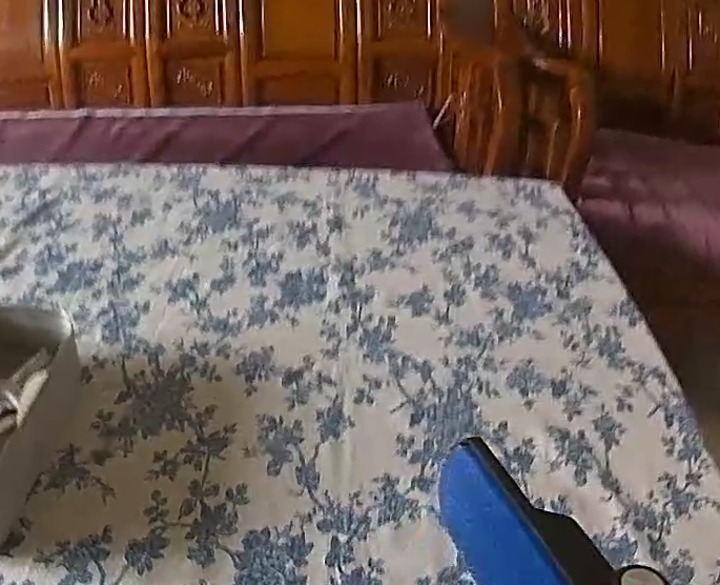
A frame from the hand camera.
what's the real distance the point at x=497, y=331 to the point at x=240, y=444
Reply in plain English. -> As the crow flies, the point at x=497, y=331 to the point at x=240, y=444 is 0.270 m.
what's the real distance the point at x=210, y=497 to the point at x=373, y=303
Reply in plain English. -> As the crow flies, the point at x=210, y=497 to the point at x=373, y=303 is 0.268 m.
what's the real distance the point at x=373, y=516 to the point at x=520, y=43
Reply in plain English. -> As the crow flies, the point at x=373, y=516 to the point at x=520, y=43 is 1.147 m.
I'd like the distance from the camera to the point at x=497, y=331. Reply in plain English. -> The distance between the lens and the point at x=497, y=331 is 0.603 m.
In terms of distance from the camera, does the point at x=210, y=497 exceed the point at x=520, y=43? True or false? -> False.
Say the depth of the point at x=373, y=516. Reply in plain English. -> The camera sees the point at x=373, y=516 at a depth of 0.420 m.
